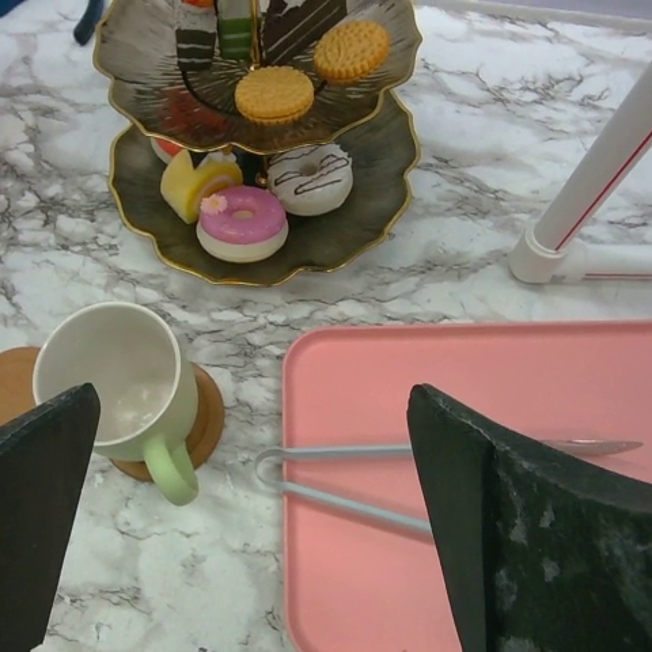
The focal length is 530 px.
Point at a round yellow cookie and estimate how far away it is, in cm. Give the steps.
Position in the image: (352, 50)
Edge pixels: (315, 68), (386, 33)
Apparent size = sqrt((386 - 315)**2 + (68 - 33)**2) = 79 px
Real size ~ 4.9 cm
Distance from the camera = focal length * real size / apparent size = 530 * 4.9 / 79 = 32.9 cm
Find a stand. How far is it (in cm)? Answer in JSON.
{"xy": [548, 254], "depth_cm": 36.7}
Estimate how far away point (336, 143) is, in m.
0.460
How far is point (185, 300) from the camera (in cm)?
42.1
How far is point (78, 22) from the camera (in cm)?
55.5
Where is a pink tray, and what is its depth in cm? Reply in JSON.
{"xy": [364, 587], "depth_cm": 33.2}
